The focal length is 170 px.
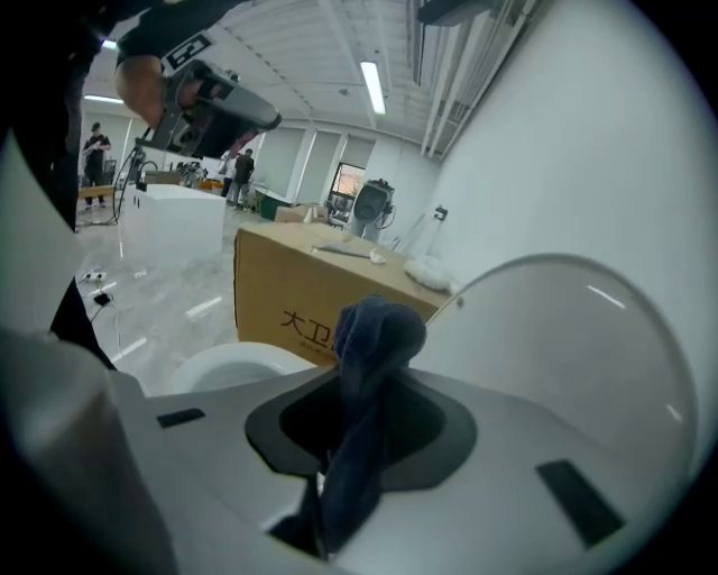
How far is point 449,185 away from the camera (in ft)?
5.527

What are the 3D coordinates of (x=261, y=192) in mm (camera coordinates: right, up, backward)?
(-2457, 2200, -3433)

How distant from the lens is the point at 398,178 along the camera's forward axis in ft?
10.241

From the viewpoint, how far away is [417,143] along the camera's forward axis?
2809 mm

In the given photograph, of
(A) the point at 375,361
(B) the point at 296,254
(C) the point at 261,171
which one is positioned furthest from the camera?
(C) the point at 261,171

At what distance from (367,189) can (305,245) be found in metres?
1.536

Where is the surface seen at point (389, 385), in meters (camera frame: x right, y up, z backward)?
(0.015, -0.058, -0.086)

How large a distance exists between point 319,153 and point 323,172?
1.651ft

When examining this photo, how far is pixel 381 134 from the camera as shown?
9.569 feet

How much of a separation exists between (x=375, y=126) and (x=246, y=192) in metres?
3.391

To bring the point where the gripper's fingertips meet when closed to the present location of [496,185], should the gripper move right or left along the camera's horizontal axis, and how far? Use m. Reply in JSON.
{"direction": "right", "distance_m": 0.653}

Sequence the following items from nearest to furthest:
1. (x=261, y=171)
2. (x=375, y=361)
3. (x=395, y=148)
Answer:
(x=375, y=361) → (x=395, y=148) → (x=261, y=171)

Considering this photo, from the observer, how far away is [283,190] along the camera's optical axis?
366.0cm

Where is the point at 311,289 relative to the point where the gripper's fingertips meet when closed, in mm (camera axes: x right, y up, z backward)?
(-139, 37, -353)

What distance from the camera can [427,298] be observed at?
426 mm

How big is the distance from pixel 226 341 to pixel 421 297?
1010 mm

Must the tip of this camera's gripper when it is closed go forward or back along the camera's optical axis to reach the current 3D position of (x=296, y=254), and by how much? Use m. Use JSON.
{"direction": "forward", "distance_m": 0.332}

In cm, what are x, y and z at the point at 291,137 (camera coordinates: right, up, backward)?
(-177.8, 358.3, -318.5)

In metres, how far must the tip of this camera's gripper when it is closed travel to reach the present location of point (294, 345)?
0.515

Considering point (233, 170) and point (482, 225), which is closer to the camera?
point (482, 225)

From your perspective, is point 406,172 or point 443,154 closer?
point 443,154

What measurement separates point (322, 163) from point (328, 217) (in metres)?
1.492

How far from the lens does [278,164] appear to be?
11.332 feet

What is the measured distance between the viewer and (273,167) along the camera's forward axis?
3.497m

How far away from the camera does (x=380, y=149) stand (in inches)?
119.55

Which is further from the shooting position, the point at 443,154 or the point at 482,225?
the point at 443,154

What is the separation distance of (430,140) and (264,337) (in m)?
3.681
